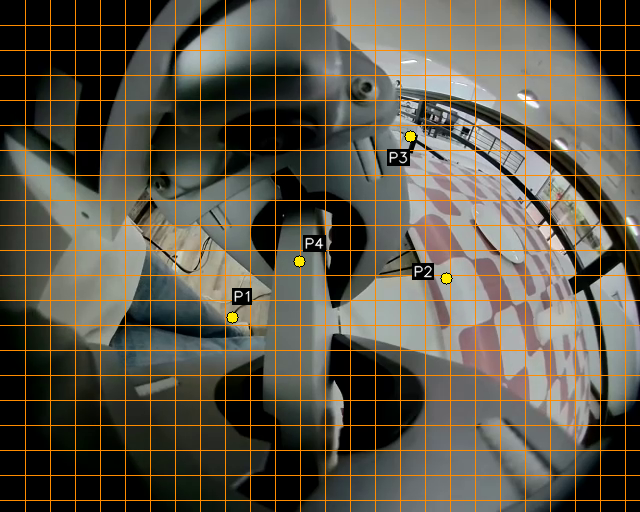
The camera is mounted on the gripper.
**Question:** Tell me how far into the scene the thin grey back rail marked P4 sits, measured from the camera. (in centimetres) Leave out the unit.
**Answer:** 5.8

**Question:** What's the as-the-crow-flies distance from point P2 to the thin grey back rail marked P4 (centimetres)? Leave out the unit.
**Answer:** 21.4

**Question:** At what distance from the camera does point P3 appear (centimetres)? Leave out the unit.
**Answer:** 79.9

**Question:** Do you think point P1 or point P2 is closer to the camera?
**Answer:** point P2

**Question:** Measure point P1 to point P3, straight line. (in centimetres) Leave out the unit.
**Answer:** 172.3

